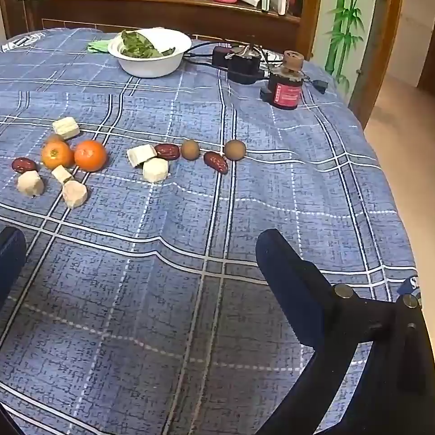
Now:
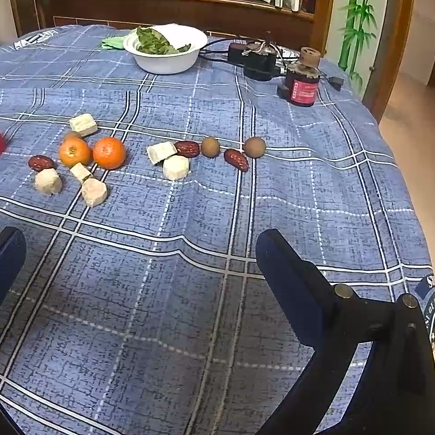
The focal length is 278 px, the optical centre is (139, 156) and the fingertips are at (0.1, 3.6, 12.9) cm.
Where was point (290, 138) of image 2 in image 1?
[271, 141]
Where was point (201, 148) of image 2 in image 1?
[180, 150]
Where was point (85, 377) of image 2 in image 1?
[64, 375]
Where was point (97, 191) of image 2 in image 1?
[77, 192]
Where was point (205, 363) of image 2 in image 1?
[181, 362]
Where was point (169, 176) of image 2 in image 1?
[148, 178]
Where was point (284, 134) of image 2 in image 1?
[265, 137]
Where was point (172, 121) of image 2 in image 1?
[153, 124]
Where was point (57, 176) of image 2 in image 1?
[39, 178]
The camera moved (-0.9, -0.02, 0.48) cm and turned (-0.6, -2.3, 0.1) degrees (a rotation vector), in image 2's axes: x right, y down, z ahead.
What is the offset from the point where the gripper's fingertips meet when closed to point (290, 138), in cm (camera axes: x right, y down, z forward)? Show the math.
Match in image 1: (271, 141)
Lens distortion: too large to triangulate
Depth by eye ≈ 30.8 cm
Right of the camera ≈ 18.6 cm
Down from the camera ≈ -2.2 cm
From the fingertips = (right, down, depth) - fingertips = (18.6, -2.2, 30.8) - (0.1, 3.6, 12.9) = (18.5, -5.8, 17.9) cm
Is that point where the fingertips would close? no
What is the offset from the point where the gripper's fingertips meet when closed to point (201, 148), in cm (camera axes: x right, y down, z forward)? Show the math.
Match in image 1: (180, 150)
Lens distortion: too large to triangulate
Depth by eye ≈ 30.3 cm
Right of the camera = (x - centre x) · depth / focal length = (201 - 139) · 30.3 / 278 = 6.8 cm
Down from the camera = (y - centre y) · depth / focal length = (148 - 156) · 30.3 / 278 = -0.9 cm
From the fingertips = (right, down, depth) - fingertips = (6.8, -0.9, 30.3) - (0.1, 3.6, 12.9) = (6.7, -4.5, 17.4) cm
Is that point where the fingertips would close? no
